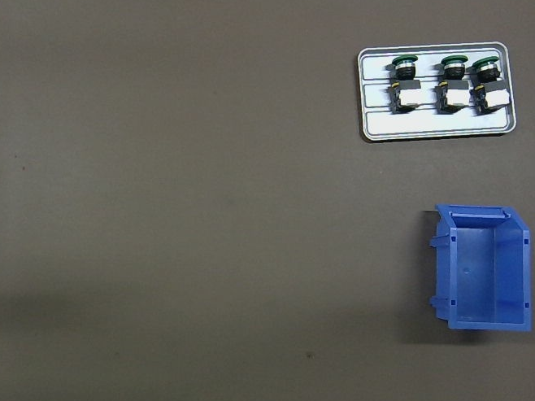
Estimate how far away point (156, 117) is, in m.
0.871
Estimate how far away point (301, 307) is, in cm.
84.4
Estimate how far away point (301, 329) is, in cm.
84.2
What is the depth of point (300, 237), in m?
0.849
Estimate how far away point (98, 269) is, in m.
0.844
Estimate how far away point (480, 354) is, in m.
0.840
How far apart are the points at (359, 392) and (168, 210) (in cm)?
39.8
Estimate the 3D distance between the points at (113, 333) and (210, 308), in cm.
15.1
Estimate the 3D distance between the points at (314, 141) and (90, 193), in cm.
35.5
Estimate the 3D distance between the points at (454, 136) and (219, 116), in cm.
36.6
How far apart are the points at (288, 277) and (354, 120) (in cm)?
26.8
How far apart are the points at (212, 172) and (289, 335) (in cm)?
27.4
